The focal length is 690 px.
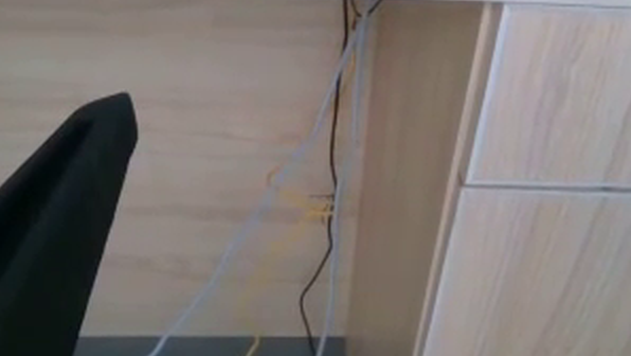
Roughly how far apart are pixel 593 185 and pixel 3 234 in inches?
17.40

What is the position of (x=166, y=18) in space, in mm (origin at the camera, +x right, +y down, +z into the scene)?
(-186, -202, 875)

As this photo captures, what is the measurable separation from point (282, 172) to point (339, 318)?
1.131ft

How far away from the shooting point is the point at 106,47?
2.979 ft

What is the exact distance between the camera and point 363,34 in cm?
86.7

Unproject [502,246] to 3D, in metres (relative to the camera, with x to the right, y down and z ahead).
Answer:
(0.141, 0.051, 0.511)

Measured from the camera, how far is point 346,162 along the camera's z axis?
1007 mm

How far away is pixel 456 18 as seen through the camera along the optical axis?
45.4 centimetres

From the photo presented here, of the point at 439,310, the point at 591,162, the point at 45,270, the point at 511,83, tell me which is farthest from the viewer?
the point at 439,310

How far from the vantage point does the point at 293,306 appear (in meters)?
1.259

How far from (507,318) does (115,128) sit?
1.605 feet

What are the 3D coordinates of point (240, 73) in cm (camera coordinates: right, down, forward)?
(-9.8, -14.0, 92.6)

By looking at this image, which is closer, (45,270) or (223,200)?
(45,270)

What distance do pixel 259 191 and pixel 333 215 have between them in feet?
0.397

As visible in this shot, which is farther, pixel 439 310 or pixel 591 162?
pixel 439 310

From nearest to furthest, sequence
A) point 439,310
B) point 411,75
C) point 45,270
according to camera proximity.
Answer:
point 45,270, point 439,310, point 411,75

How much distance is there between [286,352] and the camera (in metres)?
1.249

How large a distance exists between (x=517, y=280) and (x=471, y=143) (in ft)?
0.488

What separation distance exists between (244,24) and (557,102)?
536 millimetres

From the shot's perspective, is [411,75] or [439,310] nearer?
[439,310]

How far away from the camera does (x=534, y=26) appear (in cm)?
38.3

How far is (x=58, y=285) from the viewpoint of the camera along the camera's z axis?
0.322 feet

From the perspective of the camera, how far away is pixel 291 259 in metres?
1.174
